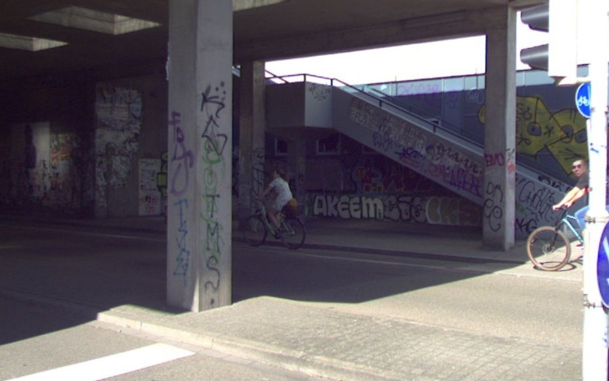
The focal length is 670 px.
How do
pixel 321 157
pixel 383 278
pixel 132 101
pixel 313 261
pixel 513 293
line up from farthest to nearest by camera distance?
1. pixel 132 101
2. pixel 321 157
3. pixel 313 261
4. pixel 383 278
5. pixel 513 293

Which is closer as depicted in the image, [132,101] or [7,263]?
[7,263]

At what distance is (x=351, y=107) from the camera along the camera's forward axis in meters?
17.8

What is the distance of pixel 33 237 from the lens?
58.3 ft

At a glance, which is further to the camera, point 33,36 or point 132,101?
point 132,101

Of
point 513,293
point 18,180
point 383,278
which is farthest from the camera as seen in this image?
point 18,180

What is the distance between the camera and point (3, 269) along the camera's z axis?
10.3 m

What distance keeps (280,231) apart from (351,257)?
181cm

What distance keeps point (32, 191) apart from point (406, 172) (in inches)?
562

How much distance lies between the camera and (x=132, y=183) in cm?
2333

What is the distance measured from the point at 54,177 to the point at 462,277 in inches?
700

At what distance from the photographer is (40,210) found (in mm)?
24637

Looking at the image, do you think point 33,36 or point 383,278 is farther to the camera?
point 33,36

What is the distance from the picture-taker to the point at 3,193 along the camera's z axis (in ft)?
86.2

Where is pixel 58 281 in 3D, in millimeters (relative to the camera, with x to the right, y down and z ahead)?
(-3297, 1186, 9126)

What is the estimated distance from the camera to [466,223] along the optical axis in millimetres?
17690

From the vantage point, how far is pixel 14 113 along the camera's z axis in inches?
1013

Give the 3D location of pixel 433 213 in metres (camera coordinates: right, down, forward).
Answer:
(3.60, 0.61, 18.28)

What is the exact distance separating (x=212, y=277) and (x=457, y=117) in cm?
1220

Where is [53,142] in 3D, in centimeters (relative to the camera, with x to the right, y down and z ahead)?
(-887, -166, 2408)

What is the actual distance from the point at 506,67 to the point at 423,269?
4557 millimetres

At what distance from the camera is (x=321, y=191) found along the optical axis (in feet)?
68.1

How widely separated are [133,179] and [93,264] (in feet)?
38.8
